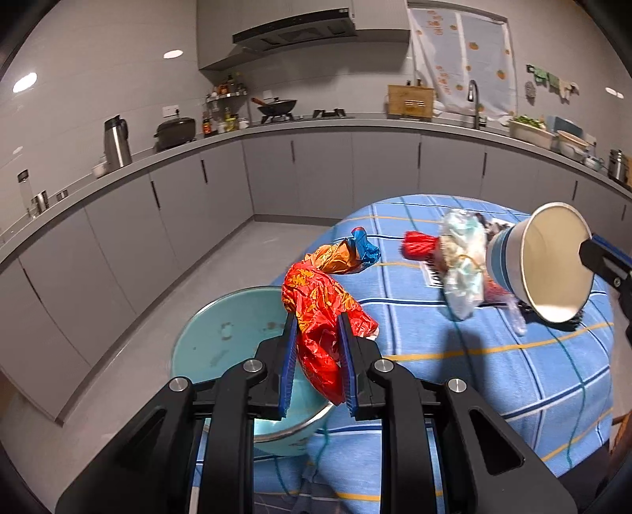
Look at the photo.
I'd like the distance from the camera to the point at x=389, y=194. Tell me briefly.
The point at x=389, y=194 appears at a camera distance of 58.9 inches.
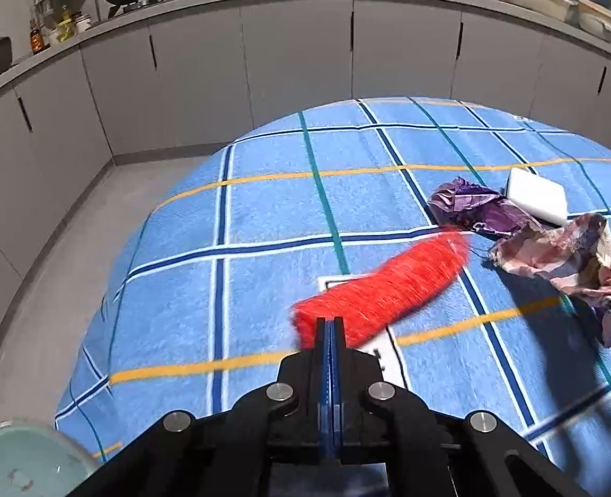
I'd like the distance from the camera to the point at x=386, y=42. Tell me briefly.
The point at x=386, y=42 appears at a camera distance of 41.3 inches.
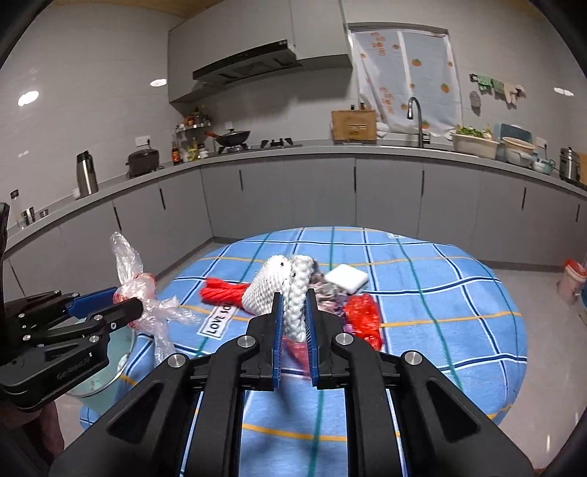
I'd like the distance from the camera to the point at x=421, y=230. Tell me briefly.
The point at x=421, y=230 appears at a camera distance of 51.0 inches.
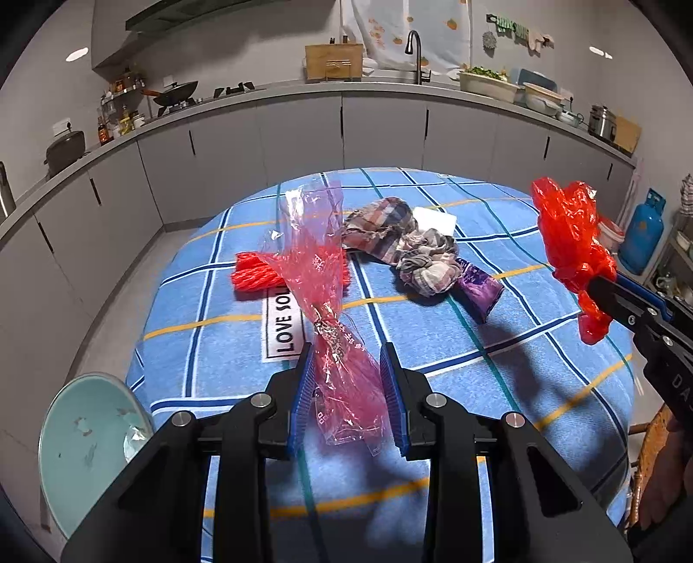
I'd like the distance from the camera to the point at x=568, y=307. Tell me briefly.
The point at x=568, y=307 appears at a camera distance of 8.6 inches.
